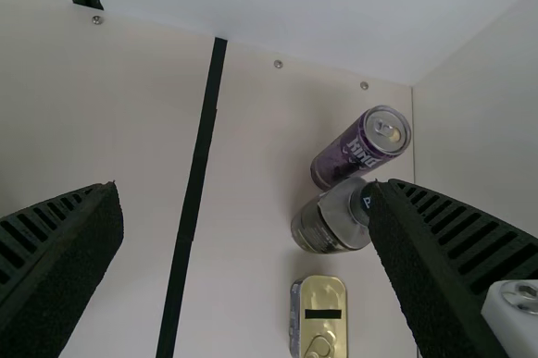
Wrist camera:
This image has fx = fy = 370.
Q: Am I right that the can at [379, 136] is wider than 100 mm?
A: No
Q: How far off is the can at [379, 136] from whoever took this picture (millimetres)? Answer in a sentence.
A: The z-distance from the camera to the can at [379, 136] is 363 mm.
